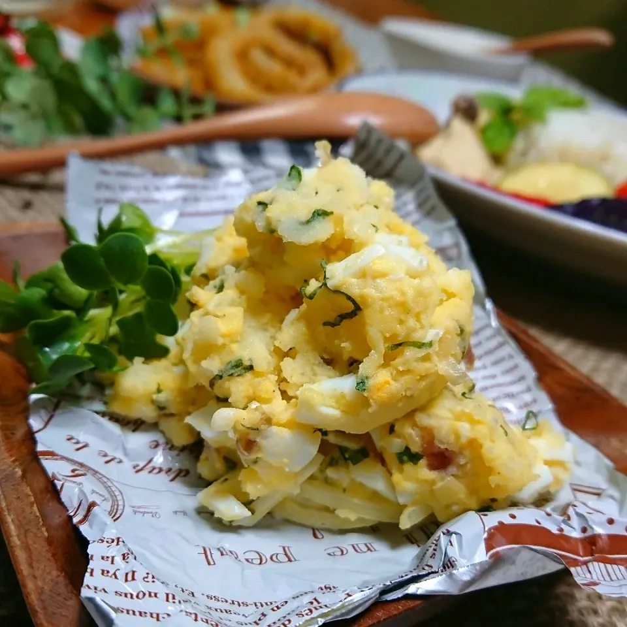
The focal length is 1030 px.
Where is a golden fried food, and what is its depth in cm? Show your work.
Position in the image: (248, 54)
Endpoints: (144, 46), (356, 56)
Size in pixels = √((356 − 144)² + (56 − 46)²) = 212 px
Real size ≈ 14.1 cm
Distance from the camera = focal length × real size / size in pixels = 1030 × 14.1 / 212 = 68.5 cm
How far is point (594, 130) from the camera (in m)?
0.595
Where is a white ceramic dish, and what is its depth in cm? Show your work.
Position in the image: (450, 49)
Endpoints: (379, 27), (526, 64)
Size in pixels = √((526 − 379)² + (64 − 27)²) = 152 px
Real size ≈ 10.9 cm
Distance from the camera = focal length × real size / size in pixels = 1030 × 10.9 / 152 = 73.9 cm
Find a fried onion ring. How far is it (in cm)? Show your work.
Position in the image: (262, 66)
Endpoints: (205, 59), (328, 71)
Size in pixels = √((328 − 205)² + (71 − 59)²) = 124 px
Real size ≈ 8.0 cm
Distance from the camera = focal length × real size / size in pixels = 1030 × 8.0 / 124 = 66.5 cm
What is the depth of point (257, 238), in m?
0.406
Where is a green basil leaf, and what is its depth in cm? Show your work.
Position in the image: (552, 98)
Endpoints: (522, 95), (585, 100)
Size in pixels = √((585 − 522)² + (100 − 95)²) = 63 px
Real size ≈ 3.8 cm
Distance from the camera = focal length × real size / size in pixels = 1030 × 3.8 / 63 = 62.1 cm
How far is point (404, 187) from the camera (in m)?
0.506
